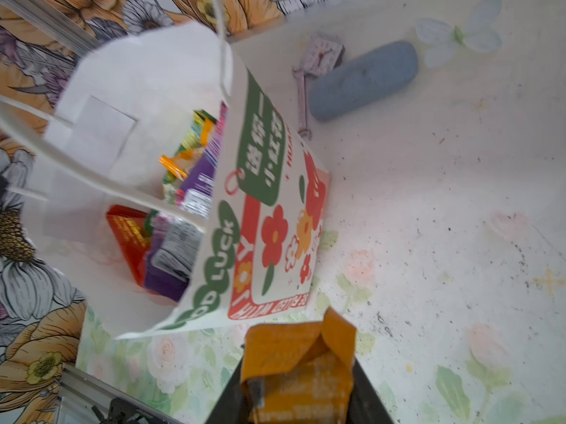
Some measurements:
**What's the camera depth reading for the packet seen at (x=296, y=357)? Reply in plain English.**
It's 2.5 inches away.

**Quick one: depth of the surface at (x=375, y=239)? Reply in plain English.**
It's about 13.0 inches away.

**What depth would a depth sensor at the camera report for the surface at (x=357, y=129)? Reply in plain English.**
Estimated at 14.8 inches.

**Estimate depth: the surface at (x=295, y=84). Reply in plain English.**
That's 17.7 inches.

